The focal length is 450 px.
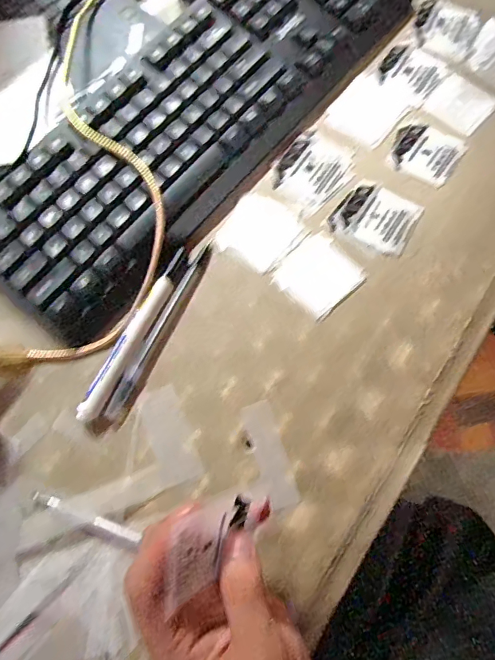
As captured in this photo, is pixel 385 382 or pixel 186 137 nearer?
pixel 385 382

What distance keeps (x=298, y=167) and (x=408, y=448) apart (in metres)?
0.240

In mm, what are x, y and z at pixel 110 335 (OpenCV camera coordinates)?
(-102, 4, 334)

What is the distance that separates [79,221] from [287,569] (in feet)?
0.929

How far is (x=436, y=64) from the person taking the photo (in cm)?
41.5

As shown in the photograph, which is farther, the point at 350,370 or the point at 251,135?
the point at 251,135

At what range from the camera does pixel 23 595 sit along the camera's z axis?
0.909 feet

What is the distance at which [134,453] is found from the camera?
310 millimetres

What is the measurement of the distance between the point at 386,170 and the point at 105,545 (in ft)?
1.172

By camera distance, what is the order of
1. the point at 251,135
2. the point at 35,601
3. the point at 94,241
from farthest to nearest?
the point at 251,135, the point at 94,241, the point at 35,601

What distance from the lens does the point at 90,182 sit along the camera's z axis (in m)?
0.346

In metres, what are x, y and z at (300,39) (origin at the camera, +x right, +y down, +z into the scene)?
(0.045, -0.248, 0.392)

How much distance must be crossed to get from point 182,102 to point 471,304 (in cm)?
27.6

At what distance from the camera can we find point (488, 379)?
1090 millimetres

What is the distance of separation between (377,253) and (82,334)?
9.19 inches

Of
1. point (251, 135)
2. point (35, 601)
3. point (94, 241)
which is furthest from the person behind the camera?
point (251, 135)

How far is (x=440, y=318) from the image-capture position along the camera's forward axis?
1.105 feet

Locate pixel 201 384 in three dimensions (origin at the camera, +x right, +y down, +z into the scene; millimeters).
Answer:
(-33, 40, 324)

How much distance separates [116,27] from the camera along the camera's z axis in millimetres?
420

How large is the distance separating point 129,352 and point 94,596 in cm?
15.9

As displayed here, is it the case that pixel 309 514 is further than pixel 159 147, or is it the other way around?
pixel 159 147

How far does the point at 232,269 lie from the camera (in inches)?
13.98

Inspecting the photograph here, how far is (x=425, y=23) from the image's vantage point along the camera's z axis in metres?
0.428
